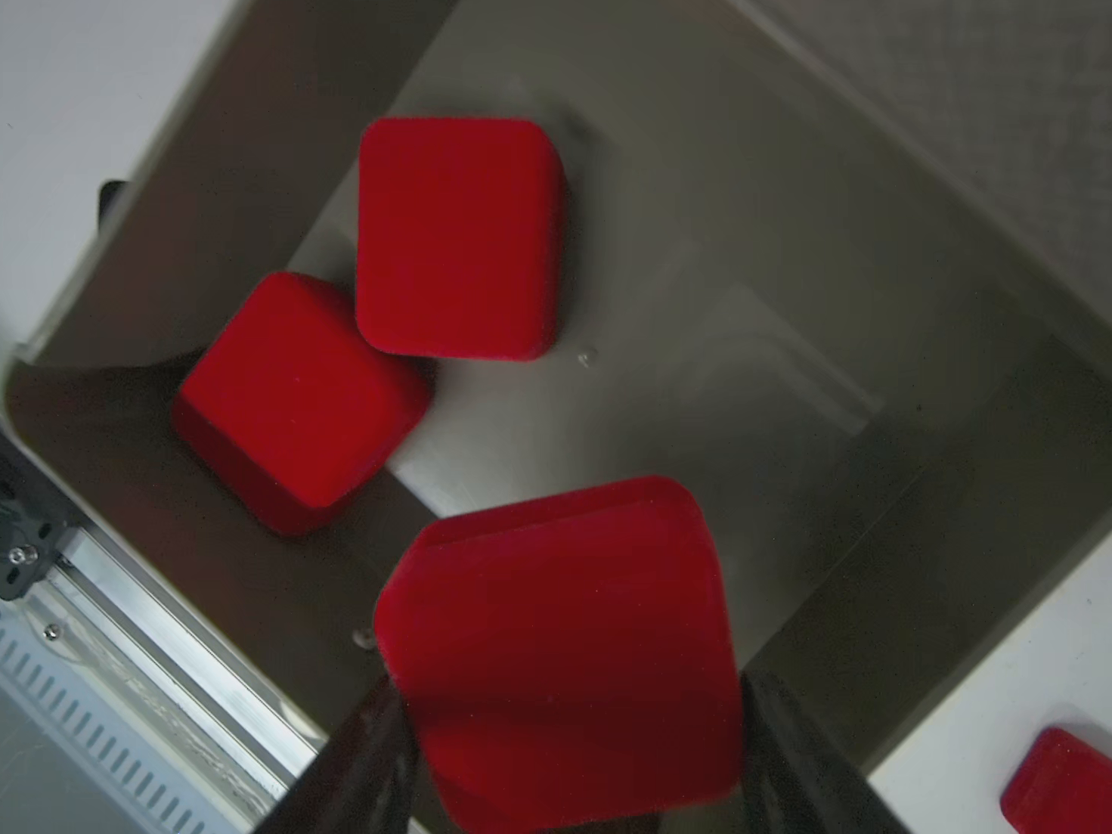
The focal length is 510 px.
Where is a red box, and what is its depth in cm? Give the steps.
Pixel: (458, 271)
Edges: (359, 235), (561, 241)
Span in the image = √((561 - 359)² + (241 - 235)²) = 202 px
Real span ≈ 5.5 cm
Distance from the camera = focal length × real span / span in the image = 510 × 5.5 / 202 = 13.9 cm
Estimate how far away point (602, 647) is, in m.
0.083
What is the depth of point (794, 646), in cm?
14.5
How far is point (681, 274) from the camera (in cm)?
14.7
